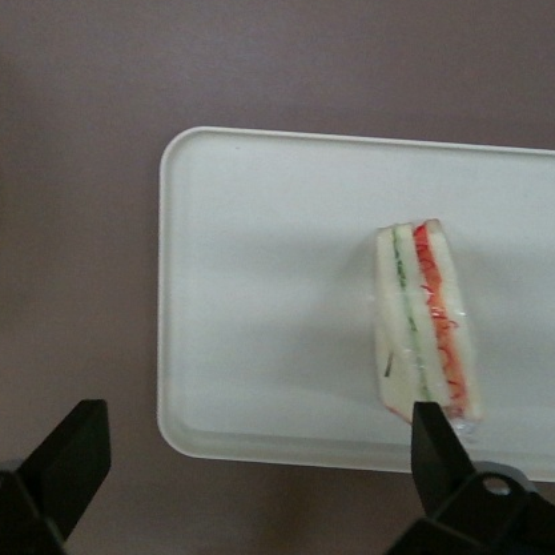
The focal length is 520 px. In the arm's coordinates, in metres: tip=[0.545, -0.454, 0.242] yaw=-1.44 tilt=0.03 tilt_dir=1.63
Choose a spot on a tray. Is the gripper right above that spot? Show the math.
Tray: pixel (261, 262)
Going straight down, the gripper lands at: (294, 259)
Offset right in the image: about -0.026 m
Offset up in the image: about -0.003 m
Image right, in the arm's axes = (cos(yaw), sin(yaw)) = (cos(-1.44), sin(-1.44)) = (0.130, -0.991)
Image up, in the arm's axes = (-sin(yaw), cos(yaw)) = (0.991, 0.130)
Move = offset right * image right + offset up * image up = -0.026 * (0.130, -0.991) + (-0.003) * (0.991, 0.130) = (-0.006, 0.025) m
Target = tip + move = (0.545, -0.454) + (-0.006, 0.025) = (0.539, -0.429) m
Length of the move = sqrt((-0.006)^2 + 0.025^2) = 0.026 m
Lined up (within 0.02 m)? 0.026 >= 0.02, so no
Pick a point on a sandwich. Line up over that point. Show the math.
Sandwich: pixel (426, 322)
Going straight down, the gripper lands at: (294, 259)
Offset right in the image: about 0.089 m
Offset up in the image: about -0.031 m
Image right, in the arm's axes = (cos(yaw), sin(yaw)) = (cos(-1.44), sin(-1.44)) = (0.130, -0.991)
Image up, in the arm's axes = (-sin(yaw), cos(yaw)) = (0.991, 0.130)
Move = offset right * image right + offset up * image up = 0.089 * (0.130, -0.991) + (-0.031) * (0.991, 0.130) = (-0.019, -0.092) m
Target = tip + move = (0.545, -0.454) + (-0.019, -0.092) = (0.526, -0.546) m
Length of the move = sqrt((-0.019)^2 + (-0.092)^2) = 0.094 m
Lined up before moving (within 0.02 m)? 0.094 >= 0.02, so no
